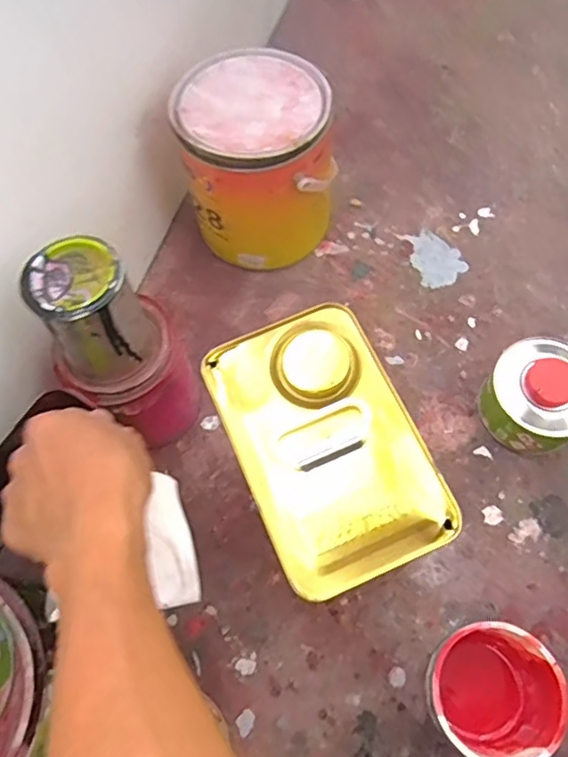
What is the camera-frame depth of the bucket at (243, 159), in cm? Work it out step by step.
Opposite edges: (253, 48), (253, 270)
Actual size across the view ≈ 24.4 cm
Apparent size = 270 − 48 = 222 px
Focal length ≈ 600 px
Depth = focal length × actual size ÷ apparent size = 600 × 24.4 ÷ 222 = 65.9 cm
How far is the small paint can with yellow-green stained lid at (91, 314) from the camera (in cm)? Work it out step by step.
Opposite edges: (46, 245), (135, 386)
Actual size across the view ≈ 13.4 cm
Apparent size = √((135 − 46)² + (386 − 245)²) = 167 px
Depth = focal length × actual size ÷ apparent size = 600 × 13.4 ÷ 167 = 48.1 cm
